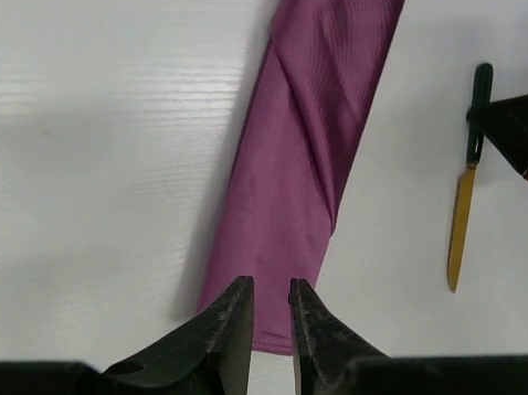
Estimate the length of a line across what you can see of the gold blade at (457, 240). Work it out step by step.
Physical size ~ 10.9 cm
Edges: (451, 289), (467, 167)
Size in the image = sqrt((467 - 451)**2 + (289 - 167)**2) = 123 px
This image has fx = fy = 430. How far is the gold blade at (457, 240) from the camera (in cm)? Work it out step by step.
Distance = focal length * physical size / size in the image = 430 * 10.9 / 123 = 38.1 cm
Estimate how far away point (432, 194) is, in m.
0.359
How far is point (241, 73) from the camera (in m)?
0.259
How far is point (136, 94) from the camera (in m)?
0.232
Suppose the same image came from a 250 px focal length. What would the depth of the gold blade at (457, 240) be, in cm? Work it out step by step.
Distance = focal length * physical size / size in the image = 250 * 10.9 / 123 = 22.2 cm
